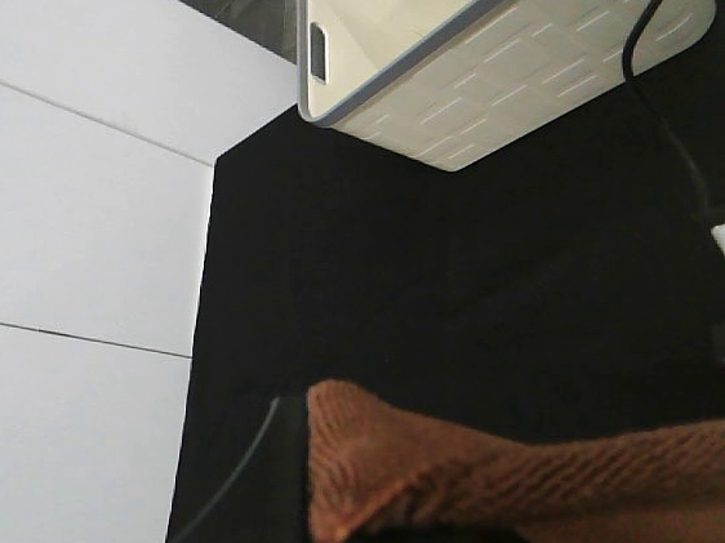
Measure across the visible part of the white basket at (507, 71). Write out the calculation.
Real size ≈ 32.9 cm
Edge pixels: (301, 81), (622, 81)
Apparent size = 622 − 301 = 321 px
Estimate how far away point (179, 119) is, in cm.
118.2
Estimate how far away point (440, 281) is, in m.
0.732
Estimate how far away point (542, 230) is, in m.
0.643
